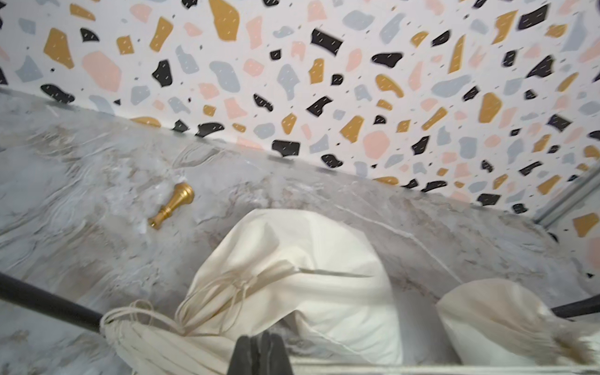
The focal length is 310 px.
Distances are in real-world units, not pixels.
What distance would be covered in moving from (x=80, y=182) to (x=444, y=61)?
573 mm

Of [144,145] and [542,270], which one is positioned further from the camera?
[542,270]

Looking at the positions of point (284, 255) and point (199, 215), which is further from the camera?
point (199, 215)

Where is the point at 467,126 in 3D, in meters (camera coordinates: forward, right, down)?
(0.637, 0.312, -0.110)

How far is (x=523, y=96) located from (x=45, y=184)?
768 mm

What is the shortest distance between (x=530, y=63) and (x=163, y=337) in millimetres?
668

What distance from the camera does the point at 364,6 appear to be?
1.519 feet

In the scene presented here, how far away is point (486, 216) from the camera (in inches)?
28.40

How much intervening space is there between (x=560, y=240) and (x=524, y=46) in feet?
1.584

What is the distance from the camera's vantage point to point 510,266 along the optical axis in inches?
24.49

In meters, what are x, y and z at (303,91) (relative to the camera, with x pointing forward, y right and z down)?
(0.530, 0.002, -0.153)

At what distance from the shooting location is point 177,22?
1.373ft

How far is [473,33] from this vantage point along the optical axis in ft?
1.715

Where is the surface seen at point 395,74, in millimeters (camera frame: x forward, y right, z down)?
(542, 156, -178)

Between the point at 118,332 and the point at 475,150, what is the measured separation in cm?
69.0

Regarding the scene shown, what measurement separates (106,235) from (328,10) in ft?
1.342

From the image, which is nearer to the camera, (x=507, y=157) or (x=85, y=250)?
(x=85, y=250)

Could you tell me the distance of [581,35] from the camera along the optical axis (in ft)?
1.823

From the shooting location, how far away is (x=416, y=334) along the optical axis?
1.396 ft

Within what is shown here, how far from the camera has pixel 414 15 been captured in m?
0.486

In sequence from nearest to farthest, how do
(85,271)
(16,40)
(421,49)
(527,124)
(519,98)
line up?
(85,271) → (16,40) → (421,49) → (519,98) → (527,124)

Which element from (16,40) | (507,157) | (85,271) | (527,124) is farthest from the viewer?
(507,157)

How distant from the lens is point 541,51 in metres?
0.562
